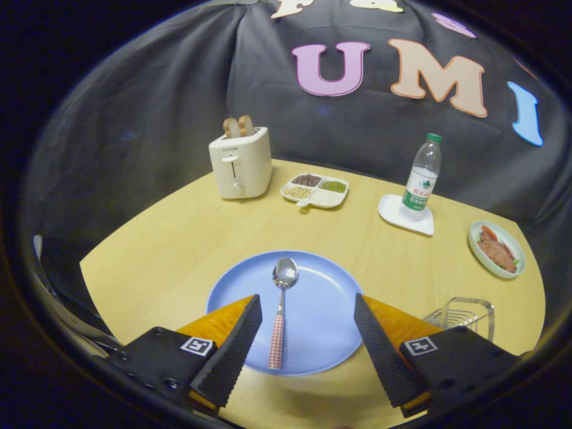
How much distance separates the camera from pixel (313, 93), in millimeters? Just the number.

576

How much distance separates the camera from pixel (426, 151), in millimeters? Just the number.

302

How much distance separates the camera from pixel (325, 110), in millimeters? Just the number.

593

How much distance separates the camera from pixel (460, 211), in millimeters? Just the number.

397

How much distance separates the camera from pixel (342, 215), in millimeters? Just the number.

417

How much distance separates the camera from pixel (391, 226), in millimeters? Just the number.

374

